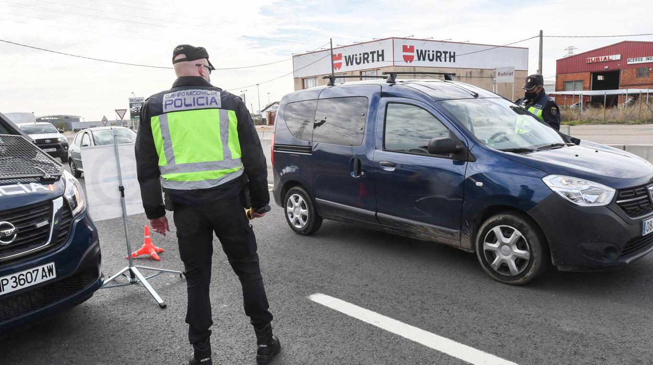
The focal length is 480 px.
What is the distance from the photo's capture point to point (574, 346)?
3.07 metres

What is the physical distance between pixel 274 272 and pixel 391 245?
147cm

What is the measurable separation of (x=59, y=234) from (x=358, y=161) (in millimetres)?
2943

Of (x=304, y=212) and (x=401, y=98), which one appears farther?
(x=304, y=212)

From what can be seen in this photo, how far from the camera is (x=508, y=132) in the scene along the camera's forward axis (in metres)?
4.61

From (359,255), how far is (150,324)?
2294 mm

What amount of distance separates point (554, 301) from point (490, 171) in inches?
45.3

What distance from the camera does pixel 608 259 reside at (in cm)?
373

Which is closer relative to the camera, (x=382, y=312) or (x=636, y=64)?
(x=382, y=312)

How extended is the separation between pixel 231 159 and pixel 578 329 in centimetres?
260

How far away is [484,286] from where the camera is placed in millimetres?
4145

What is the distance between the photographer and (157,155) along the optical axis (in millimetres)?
2912

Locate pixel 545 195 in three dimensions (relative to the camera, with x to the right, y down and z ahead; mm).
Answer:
(1721, 105, 3771)

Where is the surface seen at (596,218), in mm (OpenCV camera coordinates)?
(2044, 276, 3645)

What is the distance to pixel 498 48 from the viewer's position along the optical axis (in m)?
52.8

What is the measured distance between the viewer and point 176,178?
2.79 meters

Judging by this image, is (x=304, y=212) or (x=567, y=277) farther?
(x=304, y=212)

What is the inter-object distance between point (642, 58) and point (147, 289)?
55.3m

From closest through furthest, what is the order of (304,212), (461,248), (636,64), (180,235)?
(180,235) → (461,248) → (304,212) → (636,64)

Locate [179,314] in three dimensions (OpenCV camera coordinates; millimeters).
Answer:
(-1185, 1059, 3869)

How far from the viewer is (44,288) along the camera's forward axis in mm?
3203

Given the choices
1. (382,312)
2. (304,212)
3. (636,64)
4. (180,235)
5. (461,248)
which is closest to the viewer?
(180,235)

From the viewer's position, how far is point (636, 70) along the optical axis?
47781mm
